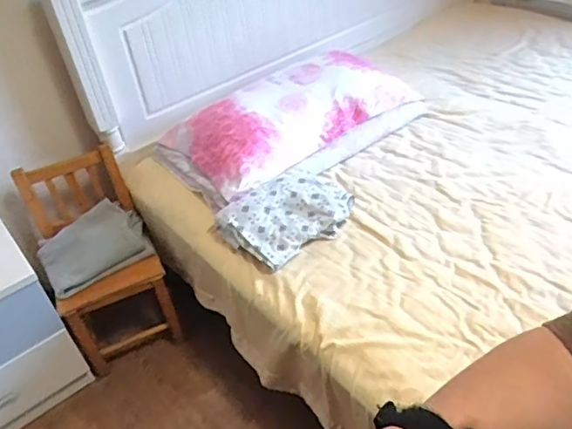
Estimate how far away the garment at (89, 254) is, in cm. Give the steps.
Edge pixels: (42, 267), (141, 218)
True size ~ 31.3 cm
Size in the image = sqrt((141 - 42)**2 + (267 - 218)**2) = 110 px
Focal length ~ 520 px
Distance = focal length * true size / size in the image = 520 * 31.3 / 110 = 148.0 cm
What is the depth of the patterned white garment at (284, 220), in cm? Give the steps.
Edge pixels: (235, 249), (341, 185)
True size ~ 30.9 cm
Size in the image = sqrt((341 - 235)**2 + (249 - 185)**2) = 124 px
Distance = focal length * true size / size in the image = 520 * 30.9 / 124 = 129.6 cm
